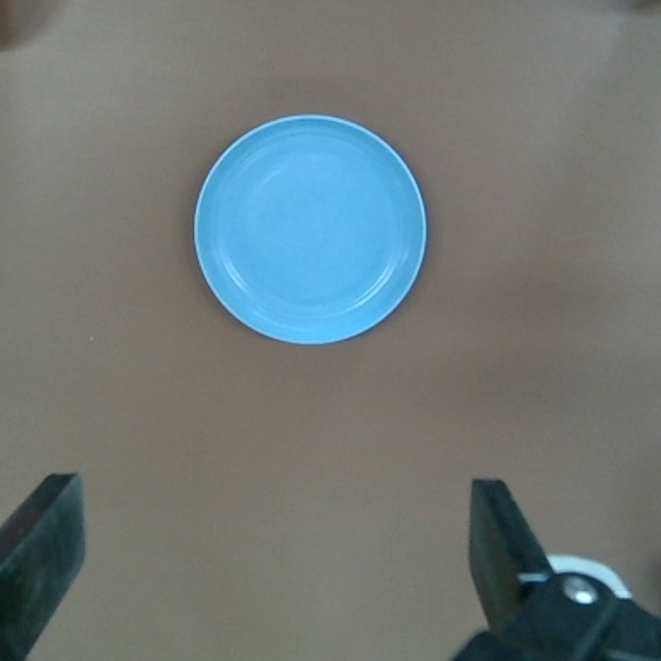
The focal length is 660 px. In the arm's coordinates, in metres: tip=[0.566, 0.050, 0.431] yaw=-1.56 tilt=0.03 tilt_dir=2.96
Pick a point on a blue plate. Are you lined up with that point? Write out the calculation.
Blue plate: pixel (310, 230)
Going straight down, the gripper lands at: (312, 251)
Error right in the image ≈ -0.001 m
Error up in the image ≈ 0.019 m
Image right, in the arm's axes = (cos(yaw), sin(yaw)) = (cos(-1.56), sin(-1.56)) = (0.011, -1.000)
Image up, in the arm's axes = (-sin(yaw), cos(yaw)) = (1.000, 0.011)
Move = error right × image right + error up × image up = -0.001 × (0.011, -1.000) + 0.019 × (1.000, 0.011) = (0.019, 0.001) m
Goal = tip + move = (0.566, 0.050) + (0.019, 0.001) = (0.585, 0.051) m
Length of the move = √(0.019² + 0.001²) = 0.019 m
Lined up (within 0.02 m)? 0.019 < 0.02, so yes
